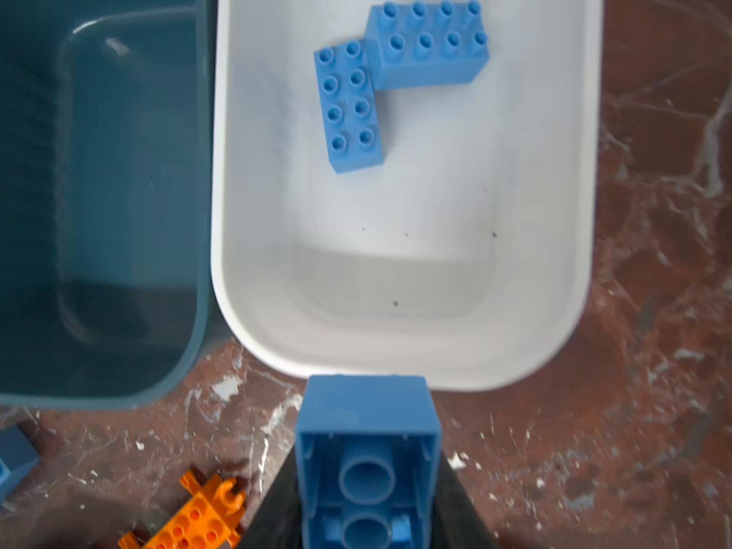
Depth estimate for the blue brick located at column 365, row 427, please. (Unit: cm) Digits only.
6.6

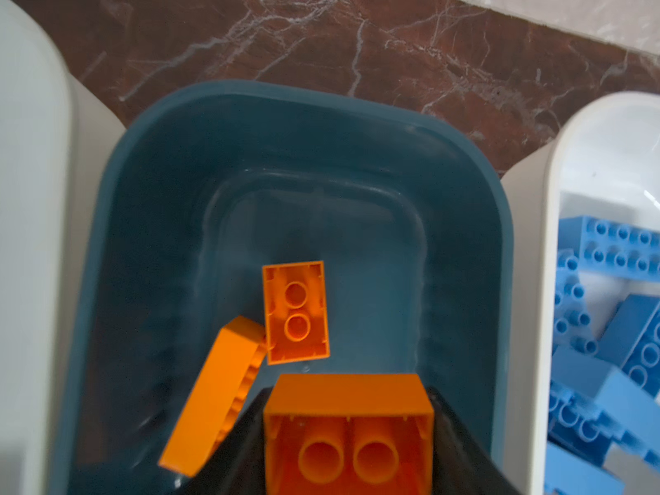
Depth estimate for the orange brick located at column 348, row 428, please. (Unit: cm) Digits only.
7.5

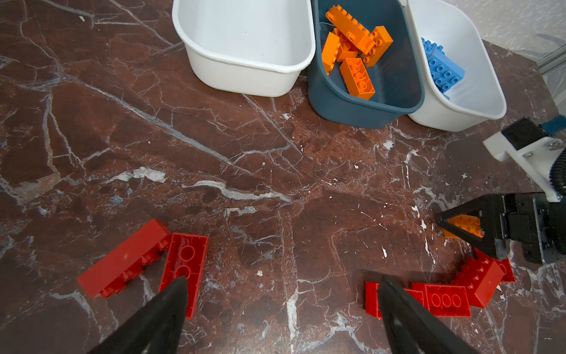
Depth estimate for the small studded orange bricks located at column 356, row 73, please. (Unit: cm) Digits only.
31.7

